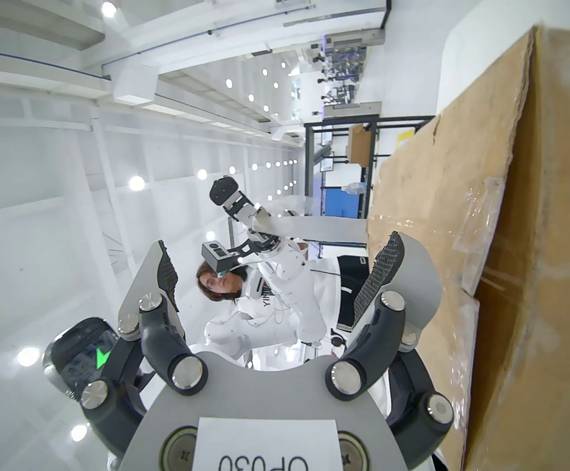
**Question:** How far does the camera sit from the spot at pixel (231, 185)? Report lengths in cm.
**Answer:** 40.2

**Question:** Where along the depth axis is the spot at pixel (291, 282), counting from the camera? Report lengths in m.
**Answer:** 0.530

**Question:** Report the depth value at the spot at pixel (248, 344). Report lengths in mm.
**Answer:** 692

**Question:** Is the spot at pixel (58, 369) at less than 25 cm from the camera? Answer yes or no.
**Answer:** no

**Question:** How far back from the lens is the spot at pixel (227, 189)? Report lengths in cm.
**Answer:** 40.2

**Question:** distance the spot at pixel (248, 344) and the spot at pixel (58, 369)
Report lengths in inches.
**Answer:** 18.6

